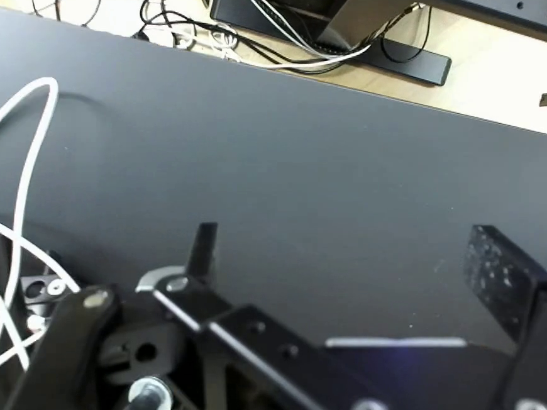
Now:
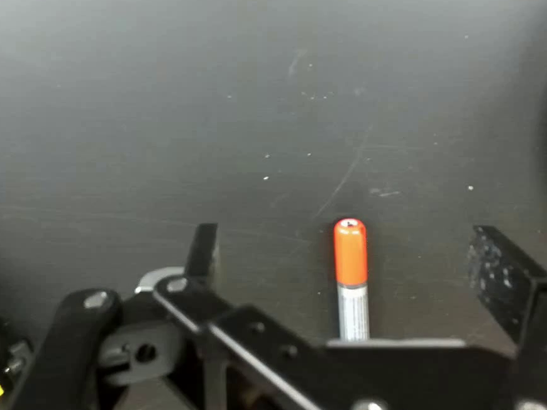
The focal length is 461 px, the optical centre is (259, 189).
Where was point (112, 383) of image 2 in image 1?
on the gripper
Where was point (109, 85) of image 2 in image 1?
[340, 263]
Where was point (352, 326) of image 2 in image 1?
out of view
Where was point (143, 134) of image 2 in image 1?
[352, 291]
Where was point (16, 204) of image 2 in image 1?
hidden
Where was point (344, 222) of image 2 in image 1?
hidden
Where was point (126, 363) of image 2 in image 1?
on the gripper
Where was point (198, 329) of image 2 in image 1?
on the gripper
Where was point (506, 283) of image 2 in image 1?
on the gripper
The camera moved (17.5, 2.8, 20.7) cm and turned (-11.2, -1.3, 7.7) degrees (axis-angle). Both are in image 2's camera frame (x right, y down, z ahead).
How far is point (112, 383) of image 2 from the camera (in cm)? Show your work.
Match in image 1: it moves with the camera, so can't triangulate
Depth by eye ≈ 11.0 cm
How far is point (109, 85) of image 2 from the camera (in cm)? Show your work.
Match in image 1: (340, 263)
Lens distortion: small
Corrected for the turn = (340, 263) rotated by (11.2, 1.3, -7.7) degrees = (353, 161)
Parallax in x = 353 - 109 = 244 px
Pixels from centre = 353 - 259 = 94 px
Depth = (focal length · move right - pixels from centre · move ahead) / parallax = (461 · 17.5 - 94 · 20.7) / 244 = (8067.5 - 1945.8) / 244 = 6121.7 / 244 = 25.1 cm
